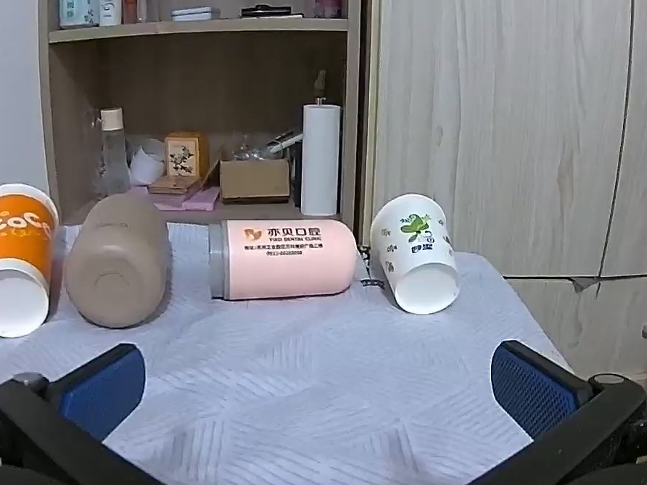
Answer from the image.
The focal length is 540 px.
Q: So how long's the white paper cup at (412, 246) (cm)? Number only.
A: 9.9
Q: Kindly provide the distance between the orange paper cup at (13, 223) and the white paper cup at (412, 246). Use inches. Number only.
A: 12.3
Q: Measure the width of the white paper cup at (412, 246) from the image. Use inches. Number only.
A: 2.3
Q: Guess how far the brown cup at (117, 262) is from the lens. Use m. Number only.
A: 0.350
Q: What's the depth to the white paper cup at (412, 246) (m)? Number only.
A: 0.404
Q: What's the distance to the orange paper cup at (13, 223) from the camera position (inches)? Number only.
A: 14.9
